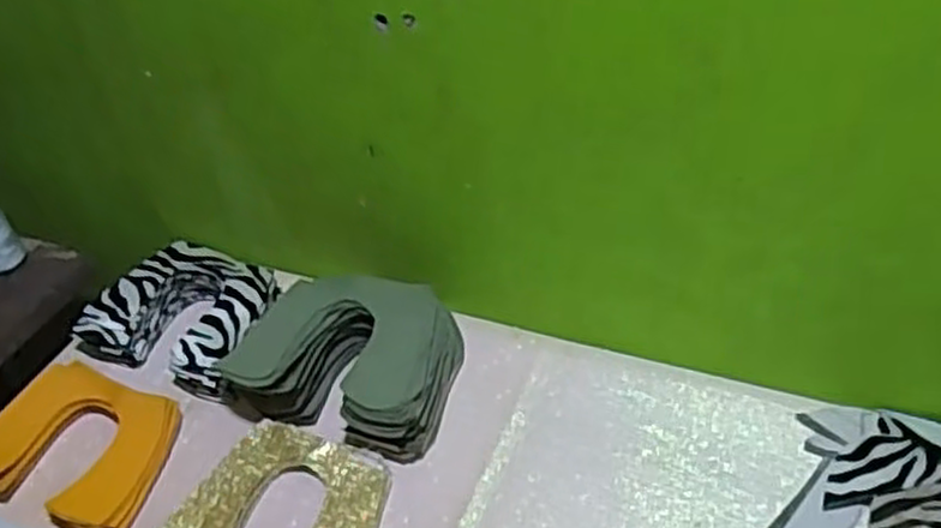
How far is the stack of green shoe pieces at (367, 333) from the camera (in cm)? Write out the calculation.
Edges: (220, 360), (437, 434)
Actual span: about 19.4 cm
Span in the image = sqrt((437 - 220)^2 + (434 - 360)^2) = 229 px
Focal length: about 880 px
Depth = focal length * actual span / span in the image = 880 * 19.4 / 229 = 74.6 cm
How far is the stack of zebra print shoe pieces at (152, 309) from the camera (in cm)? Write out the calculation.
Edges: (72, 335), (280, 289)
Actual span: about 19.6 cm
Span in the image = sqrt((280 - 72)^2 + (335 - 289)^2) = 213 px
Depth = focal length * actual span / span in the image = 880 * 19.6 / 213 = 81.0 cm
